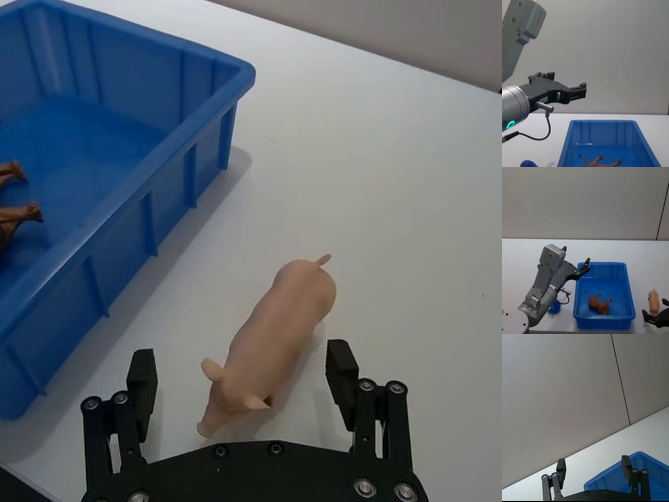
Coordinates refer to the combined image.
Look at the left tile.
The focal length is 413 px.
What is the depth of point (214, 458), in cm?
10.9
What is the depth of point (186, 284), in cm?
23.7
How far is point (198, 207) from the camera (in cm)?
27.7
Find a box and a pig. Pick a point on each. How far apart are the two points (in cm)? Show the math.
Box: at (158, 199), depth ≈ 22.0 cm
Pig: at (273, 336), depth ≈ 16.7 cm
Difference in the image plane ≈ 8.4 cm
Depth difference = 22.0 − 16.7 = 5.3 cm
Distance = √(difference in the image plane² + depth difference²) = √(8.4² + 5.3²) = 9.9 cm
